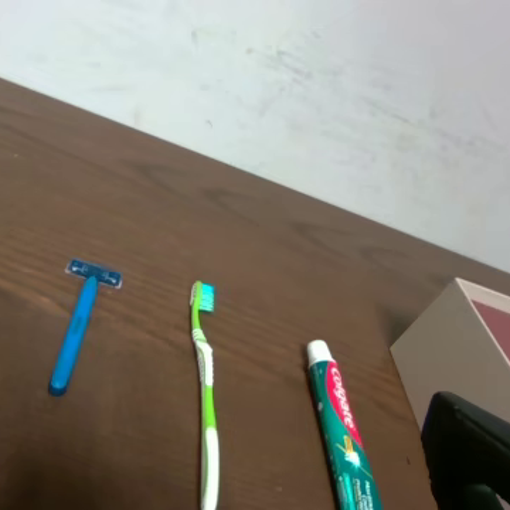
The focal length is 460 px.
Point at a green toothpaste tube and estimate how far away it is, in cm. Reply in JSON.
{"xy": [347, 459], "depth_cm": 29.2}
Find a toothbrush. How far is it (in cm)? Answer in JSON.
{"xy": [201, 291], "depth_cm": 37.7}
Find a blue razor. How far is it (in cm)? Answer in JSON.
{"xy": [85, 269], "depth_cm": 35.8}
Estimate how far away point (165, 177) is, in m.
0.528
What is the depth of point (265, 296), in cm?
42.2
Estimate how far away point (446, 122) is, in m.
0.567
